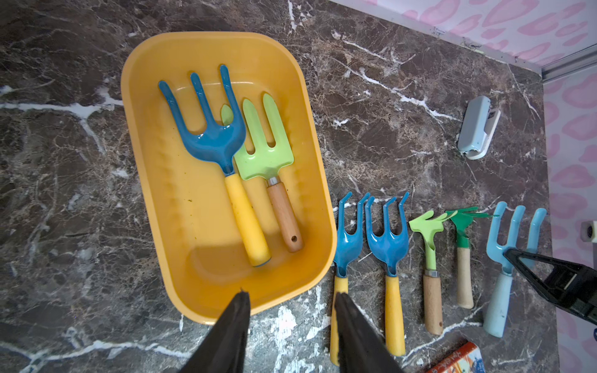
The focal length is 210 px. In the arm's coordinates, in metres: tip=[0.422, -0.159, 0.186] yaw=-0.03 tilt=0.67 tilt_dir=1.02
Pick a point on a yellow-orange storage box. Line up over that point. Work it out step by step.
Yellow-orange storage box: at (181, 210)
Going straight down, the gripper lands at: (244, 247)
Gap right in the picture ≈ -0.066 m
Gap up in the picture ≈ 0.039 m
Picture right, in the arm's axes = (cos(yaw), sin(yaw)) = (cos(-0.03), sin(-0.03)) = (1.000, -0.030)
Picture up, in the arm's axes = (-sin(yaw), cos(yaw)) = (0.030, 1.000)
Move = gap right * picture right + gap up * picture up = -0.066 * (1.000, -0.030) + 0.039 * (0.030, 1.000) = (-0.065, 0.041) m
Target = tip + move = (0.422, -0.159) + (-0.065, 0.041) = (0.357, -0.118) m
Distance to move = sqrt((-0.065)^2 + 0.041^2) = 0.077 m
Lined up before the move (within 0.02 m)? 0.077 >= 0.02, so no
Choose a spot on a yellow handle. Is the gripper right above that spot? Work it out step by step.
Yellow handle: at (247, 221)
Going straight down, the gripper lands at: (244, 247)
Gap right in the picture ≈ 0.003 m
Gap up in the picture ≈ 0.028 m
Picture right, in the arm's axes = (cos(yaw), sin(yaw)) = (cos(-0.03), sin(-0.03)) = (1.000, -0.030)
Picture up, in the arm's axes = (-sin(yaw), cos(yaw)) = (0.030, 1.000)
Move = gap right * picture right + gap up * picture up = 0.003 * (1.000, -0.030) + 0.028 * (0.030, 1.000) = (0.004, 0.028) m
Target = tip + move = (0.422, -0.159) + (0.004, 0.028) = (0.426, -0.131) m
Distance to move = sqrt(0.004^2 + 0.028^2) = 0.028 m
Lined up (within 0.02 m)? 0.028 >= 0.02, so no
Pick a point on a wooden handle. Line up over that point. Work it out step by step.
Wooden handle: at (265, 155)
Going straight down, the gripper lands at: (244, 247)
Gap right in the picture ≈ 0.024 m
Gap up in the picture ≈ 0.102 m
Picture right, in the arm's axes = (cos(yaw), sin(yaw)) = (cos(-0.03), sin(-0.03)) = (1.000, -0.030)
Picture up, in the arm's axes = (-sin(yaw), cos(yaw)) = (0.030, 1.000)
Move = gap right * picture right + gap up * picture up = 0.024 * (1.000, -0.030) + 0.102 * (0.030, 1.000) = (0.027, 0.101) m
Target = tip + move = (0.422, -0.159) + (0.027, 0.101) = (0.449, -0.058) m
Distance to move = sqrt(0.027^2 + 0.101^2) = 0.105 m
Lined up before the move (within 0.02 m)? 0.105 >= 0.02, so no
